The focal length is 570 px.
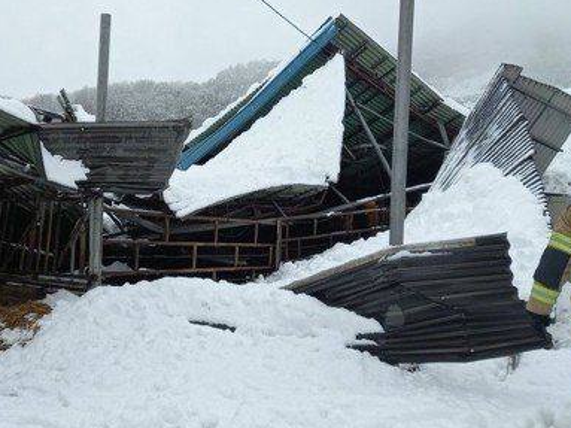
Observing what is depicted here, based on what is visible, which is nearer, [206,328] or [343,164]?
[206,328]

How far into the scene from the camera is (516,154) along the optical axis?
1016cm

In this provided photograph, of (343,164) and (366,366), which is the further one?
(343,164)

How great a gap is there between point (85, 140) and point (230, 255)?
5.90 metres

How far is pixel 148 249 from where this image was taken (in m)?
11.6

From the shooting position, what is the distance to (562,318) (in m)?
7.58

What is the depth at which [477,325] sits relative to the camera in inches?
186

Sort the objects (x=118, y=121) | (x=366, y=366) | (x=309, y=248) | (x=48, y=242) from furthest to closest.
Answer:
(x=309, y=248), (x=48, y=242), (x=118, y=121), (x=366, y=366)

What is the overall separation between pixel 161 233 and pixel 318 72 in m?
6.49

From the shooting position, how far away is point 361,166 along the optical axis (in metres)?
18.1

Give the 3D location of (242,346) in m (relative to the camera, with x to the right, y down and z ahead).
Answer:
(-0.38, 1.15, 4.99)

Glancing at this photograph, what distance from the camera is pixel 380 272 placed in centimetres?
498

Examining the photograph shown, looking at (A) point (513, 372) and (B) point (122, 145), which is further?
(B) point (122, 145)

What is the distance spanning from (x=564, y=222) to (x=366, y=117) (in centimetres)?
1409

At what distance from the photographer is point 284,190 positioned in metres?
11.8

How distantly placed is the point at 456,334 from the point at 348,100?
40.3ft

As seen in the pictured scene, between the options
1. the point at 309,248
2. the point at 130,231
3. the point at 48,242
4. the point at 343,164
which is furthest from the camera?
the point at 343,164

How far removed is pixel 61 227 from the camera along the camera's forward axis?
10.1 m

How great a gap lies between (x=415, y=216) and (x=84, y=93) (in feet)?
160

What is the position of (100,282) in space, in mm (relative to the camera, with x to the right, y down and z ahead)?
(-2520, 933, 7656)

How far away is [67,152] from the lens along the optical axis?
680 cm

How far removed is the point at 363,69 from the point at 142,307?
464 inches

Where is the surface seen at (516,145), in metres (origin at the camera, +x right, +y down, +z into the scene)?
(4.13, -1.23, 10.46)
